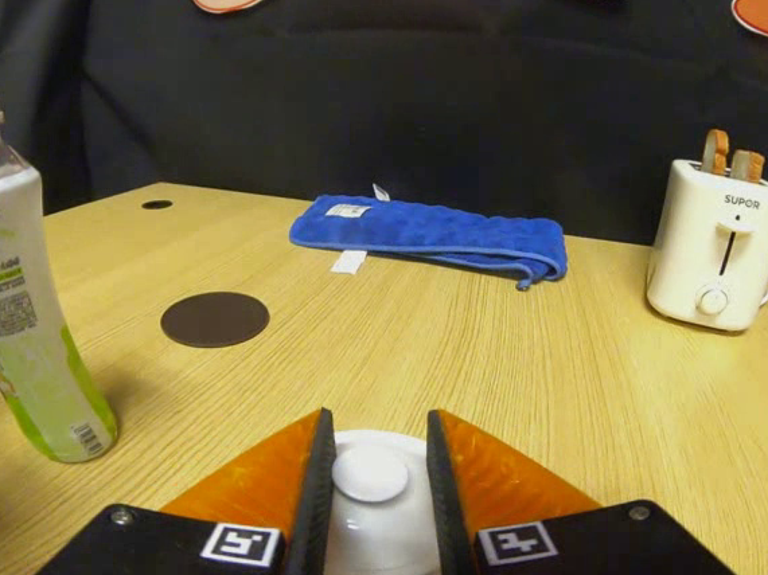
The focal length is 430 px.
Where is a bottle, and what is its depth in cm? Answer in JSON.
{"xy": [32, 386], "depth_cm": 13.3}
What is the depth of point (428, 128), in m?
0.57
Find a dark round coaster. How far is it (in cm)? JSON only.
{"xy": [218, 319], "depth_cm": 32.8}
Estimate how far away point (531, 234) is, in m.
0.51
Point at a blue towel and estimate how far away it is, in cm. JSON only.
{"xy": [428, 231], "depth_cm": 50.2}
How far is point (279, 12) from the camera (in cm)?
57.8
